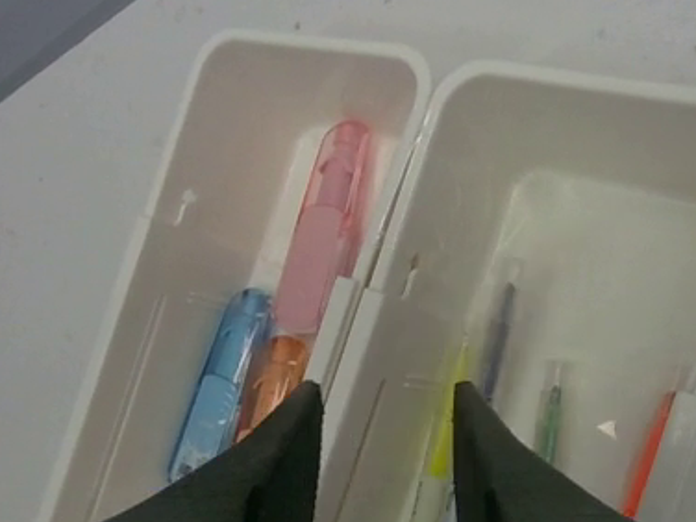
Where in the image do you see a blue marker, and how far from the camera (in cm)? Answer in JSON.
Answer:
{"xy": [219, 387], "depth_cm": 28.2}

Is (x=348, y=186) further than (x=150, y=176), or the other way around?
(x=150, y=176)

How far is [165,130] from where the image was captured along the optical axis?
359mm

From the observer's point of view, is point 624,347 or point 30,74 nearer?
point 624,347

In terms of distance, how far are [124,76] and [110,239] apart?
0.09 m

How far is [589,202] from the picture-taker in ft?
0.78

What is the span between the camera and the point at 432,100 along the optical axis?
212mm

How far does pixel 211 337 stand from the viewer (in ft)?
0.96

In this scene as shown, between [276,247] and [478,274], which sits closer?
[478,274]

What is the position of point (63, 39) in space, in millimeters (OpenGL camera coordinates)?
(-158, 123, -430)

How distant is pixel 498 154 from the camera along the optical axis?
23.1 centimetres

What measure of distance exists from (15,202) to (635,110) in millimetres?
334

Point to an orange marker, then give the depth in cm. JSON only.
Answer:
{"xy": [273, 382], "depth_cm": 27.4}

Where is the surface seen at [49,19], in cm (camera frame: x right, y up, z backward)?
(-16.4, 13.3, -42.6)

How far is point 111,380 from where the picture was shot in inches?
10.23

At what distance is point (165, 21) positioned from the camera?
0.38 metres

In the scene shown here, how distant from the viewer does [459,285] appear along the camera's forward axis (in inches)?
9.48

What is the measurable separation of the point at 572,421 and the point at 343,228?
0.11m

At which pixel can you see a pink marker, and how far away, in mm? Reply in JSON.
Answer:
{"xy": [326, 226], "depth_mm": 279}

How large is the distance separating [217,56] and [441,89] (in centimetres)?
9.2
